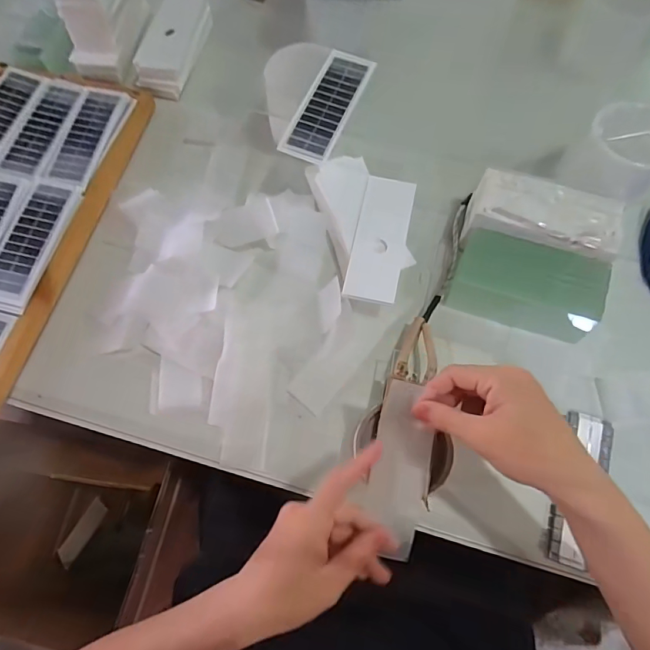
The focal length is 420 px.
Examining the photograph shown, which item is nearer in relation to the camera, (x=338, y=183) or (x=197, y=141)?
(x=338, y=183)

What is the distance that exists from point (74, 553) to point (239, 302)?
72.9 cm

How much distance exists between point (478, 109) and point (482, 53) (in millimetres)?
74

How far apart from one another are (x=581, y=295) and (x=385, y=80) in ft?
1.432

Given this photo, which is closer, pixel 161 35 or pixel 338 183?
pixel 338 183

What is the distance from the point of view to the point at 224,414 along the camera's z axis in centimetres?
40.8

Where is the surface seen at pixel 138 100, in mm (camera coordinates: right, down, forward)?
(-234, -281, 522)

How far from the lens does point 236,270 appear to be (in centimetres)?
44.8

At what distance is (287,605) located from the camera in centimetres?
28.2

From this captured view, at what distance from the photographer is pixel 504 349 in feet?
1.437

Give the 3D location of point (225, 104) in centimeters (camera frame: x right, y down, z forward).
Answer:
(-12.8, -28.5, 53.9)

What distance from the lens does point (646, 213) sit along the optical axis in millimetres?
482

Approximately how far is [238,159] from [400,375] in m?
0.328

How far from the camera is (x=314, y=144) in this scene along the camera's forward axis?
0.417 meters

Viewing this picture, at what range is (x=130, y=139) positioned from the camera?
20.39 inches

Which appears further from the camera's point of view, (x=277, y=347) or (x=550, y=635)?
(x=550, y=635)

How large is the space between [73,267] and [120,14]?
0.337m

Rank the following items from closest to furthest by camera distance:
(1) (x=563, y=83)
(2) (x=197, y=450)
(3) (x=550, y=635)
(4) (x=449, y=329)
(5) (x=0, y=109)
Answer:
(2) (x=197, y=450) → (4) (x=449, y=329) → (5) (x=0, y=109) → (1) (x=563, y=83) → (3) (x=550, y=635)

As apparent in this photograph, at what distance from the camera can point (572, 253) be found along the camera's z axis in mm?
410

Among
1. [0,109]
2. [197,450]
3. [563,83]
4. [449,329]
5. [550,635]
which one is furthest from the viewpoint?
[550,635]

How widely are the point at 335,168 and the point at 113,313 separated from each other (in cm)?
28.8

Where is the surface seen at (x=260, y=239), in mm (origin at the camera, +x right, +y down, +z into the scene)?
(-72, -95, 464)

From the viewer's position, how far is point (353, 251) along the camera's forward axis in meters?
0.433
